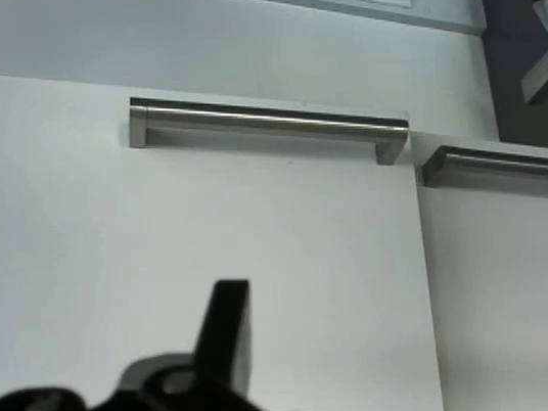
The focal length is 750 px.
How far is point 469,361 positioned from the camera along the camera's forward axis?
0.474 meters

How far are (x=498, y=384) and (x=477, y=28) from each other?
0.716 m

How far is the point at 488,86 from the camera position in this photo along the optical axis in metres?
1.041

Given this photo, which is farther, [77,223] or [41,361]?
[77,223]

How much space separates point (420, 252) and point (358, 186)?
0.065 m

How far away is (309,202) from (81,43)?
492mm

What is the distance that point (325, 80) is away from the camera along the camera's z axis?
968 mm

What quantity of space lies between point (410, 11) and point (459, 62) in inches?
3.89

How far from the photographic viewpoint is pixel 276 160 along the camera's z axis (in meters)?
0.521

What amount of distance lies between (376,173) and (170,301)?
180mm

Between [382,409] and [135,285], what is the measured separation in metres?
0.166

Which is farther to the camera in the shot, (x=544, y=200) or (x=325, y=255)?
(x=544, y=200)

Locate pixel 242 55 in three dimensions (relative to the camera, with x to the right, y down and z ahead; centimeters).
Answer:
(-3.8, -18.7, 94.6)

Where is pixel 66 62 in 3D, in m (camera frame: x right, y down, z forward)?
(-0.235, -0.162, 0.874)

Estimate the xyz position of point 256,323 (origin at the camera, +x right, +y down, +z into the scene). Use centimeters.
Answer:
(-1.1, 7.2, 45.7)

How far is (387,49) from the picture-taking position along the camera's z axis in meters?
1.019

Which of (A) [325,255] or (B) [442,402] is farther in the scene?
(A) [325,255]

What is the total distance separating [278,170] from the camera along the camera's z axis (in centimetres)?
51.6

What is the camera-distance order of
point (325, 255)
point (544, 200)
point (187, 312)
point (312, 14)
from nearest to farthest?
point (187, 312) → point (325, 255) → point (544, 200) → point (312, 14)

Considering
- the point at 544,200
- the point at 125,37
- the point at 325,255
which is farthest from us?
the point at 125,37

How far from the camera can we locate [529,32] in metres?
0.947

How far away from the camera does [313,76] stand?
0.963m

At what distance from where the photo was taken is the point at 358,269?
0.491 metres
